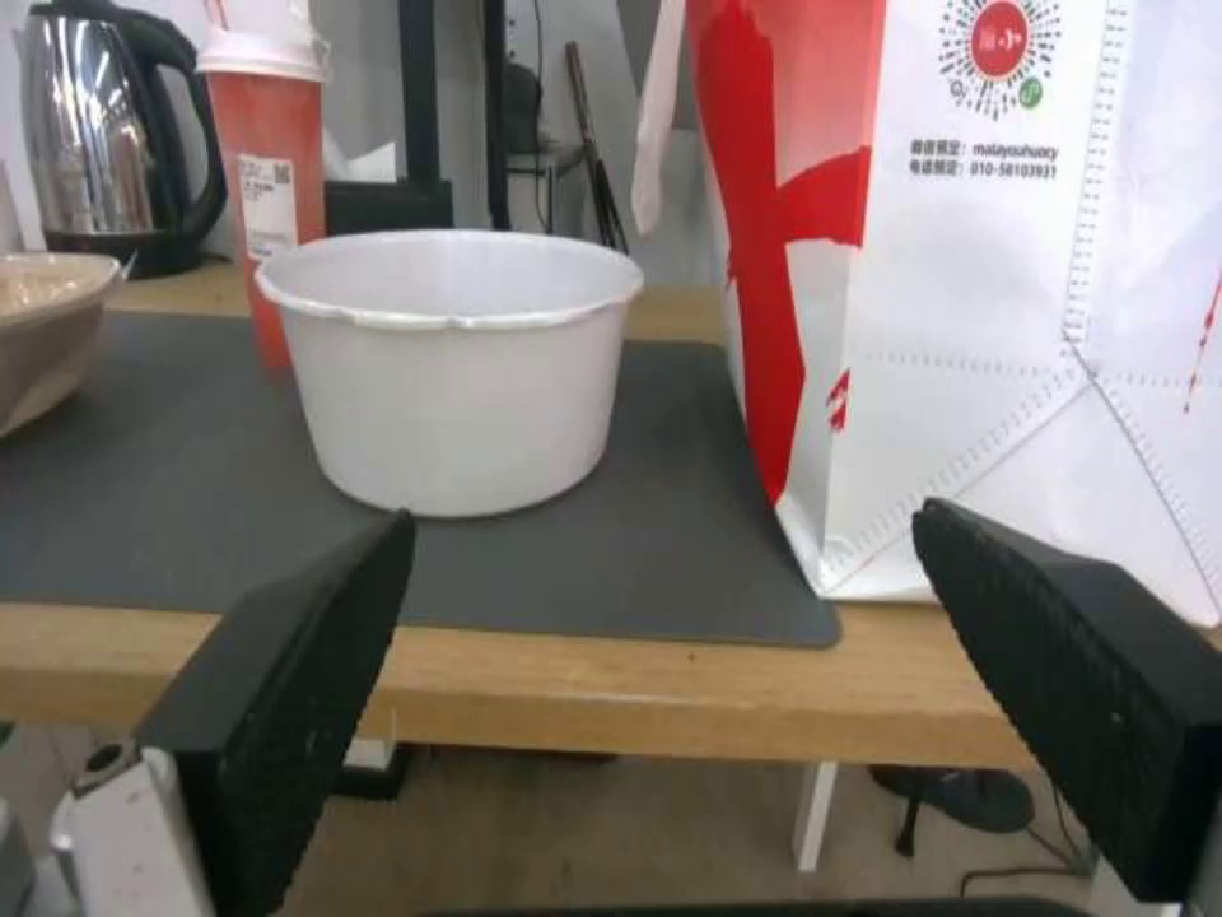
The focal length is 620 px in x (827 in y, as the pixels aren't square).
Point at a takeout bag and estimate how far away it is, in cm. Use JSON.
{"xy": [994, 282], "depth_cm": 26.4}
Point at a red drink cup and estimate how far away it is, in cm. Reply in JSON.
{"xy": [265, 153], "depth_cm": 46.4}
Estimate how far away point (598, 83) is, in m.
2.677
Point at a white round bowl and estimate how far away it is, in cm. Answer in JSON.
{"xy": [453, 363], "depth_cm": 30.1}
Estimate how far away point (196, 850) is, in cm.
7.0
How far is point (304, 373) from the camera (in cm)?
33.1
